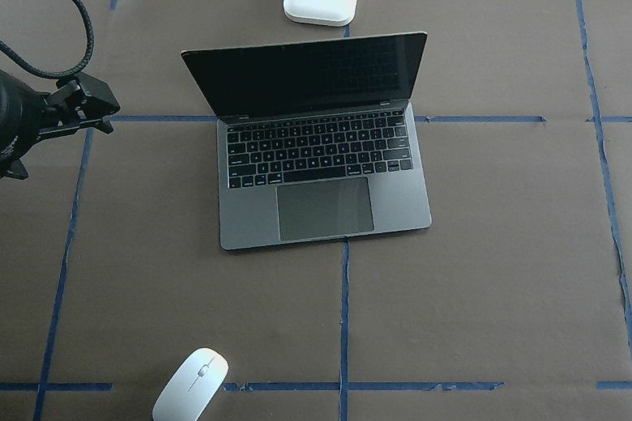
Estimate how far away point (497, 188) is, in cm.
86.0
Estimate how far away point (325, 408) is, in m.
0.745
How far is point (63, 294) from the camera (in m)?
0.793
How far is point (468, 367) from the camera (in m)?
0.766
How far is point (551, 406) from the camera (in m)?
0.750
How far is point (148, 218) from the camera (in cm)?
83.3
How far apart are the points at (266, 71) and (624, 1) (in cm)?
62.7
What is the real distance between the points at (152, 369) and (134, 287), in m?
0.116
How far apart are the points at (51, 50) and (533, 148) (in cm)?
79.9
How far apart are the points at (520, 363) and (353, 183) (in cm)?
34.5
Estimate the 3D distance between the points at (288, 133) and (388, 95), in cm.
16.9
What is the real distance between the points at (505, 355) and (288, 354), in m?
0.294
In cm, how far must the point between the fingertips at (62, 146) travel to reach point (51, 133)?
8.9
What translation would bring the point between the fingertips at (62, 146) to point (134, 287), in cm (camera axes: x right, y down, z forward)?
-2.5, 18.2, 24.2
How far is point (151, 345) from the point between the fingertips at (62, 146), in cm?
33.3
